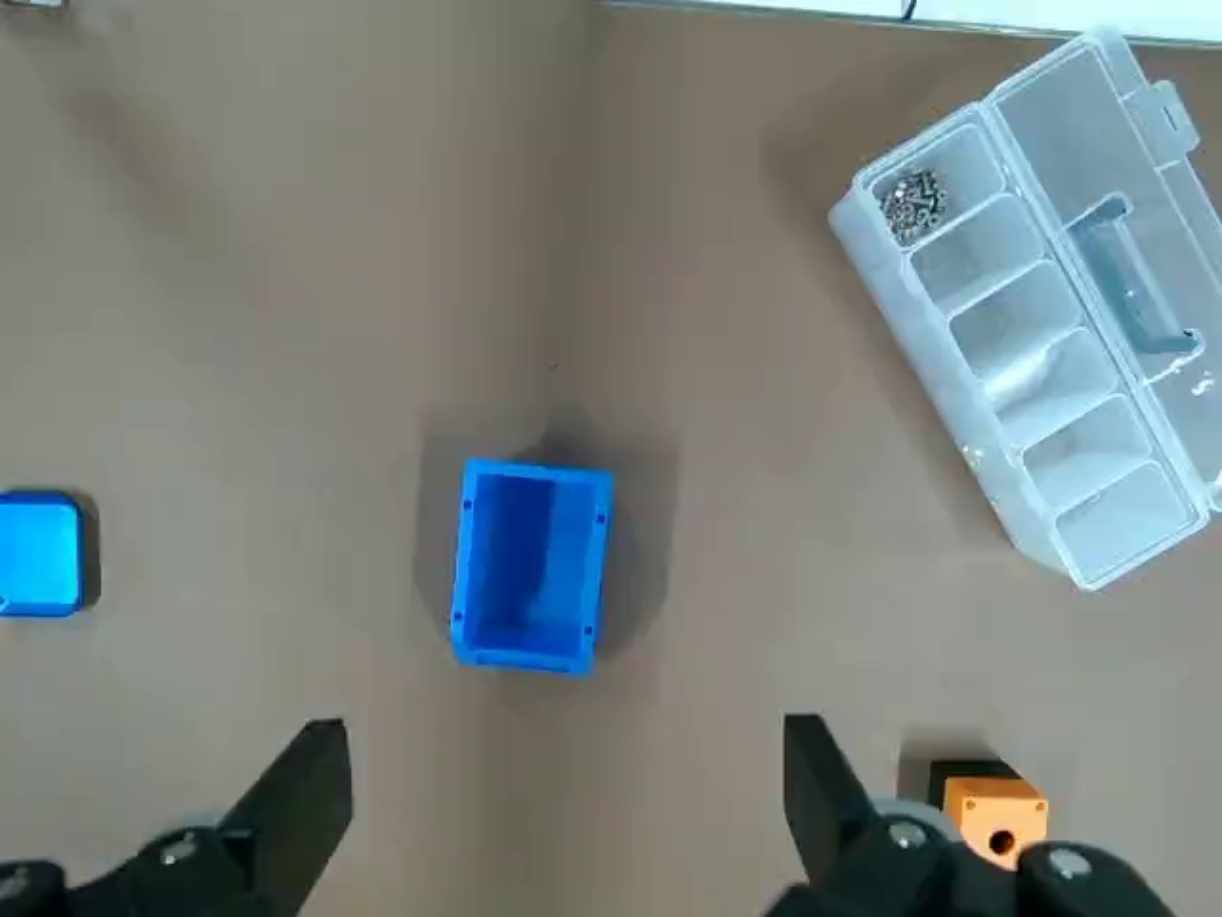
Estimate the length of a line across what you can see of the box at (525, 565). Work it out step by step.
Physical size ≈ 11.6 cm
Opposite edges: (454, 558), (604, 574)
Apparent size = √((604 - 454)² + (574 - 558)²) = 151 px
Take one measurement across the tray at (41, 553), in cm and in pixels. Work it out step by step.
Physical size ≈ 10.9 cm
Opposite edges: (43, 491), (43, 616)
Apparent size = 616 - 491 = 125 px
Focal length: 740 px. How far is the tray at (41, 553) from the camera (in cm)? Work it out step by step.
Distance from the camera = focal length × physical size / apparent size = 740 × 10.9 / 125 = 64.5 cm
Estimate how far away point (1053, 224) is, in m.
0.525
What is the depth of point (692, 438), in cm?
63.6
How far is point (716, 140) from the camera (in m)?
0.610
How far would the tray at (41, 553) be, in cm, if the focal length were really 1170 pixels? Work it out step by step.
Distance from the camera = focal length × physical size / apparent size = 1170 × 10.9 / 125 = 102.0 cm
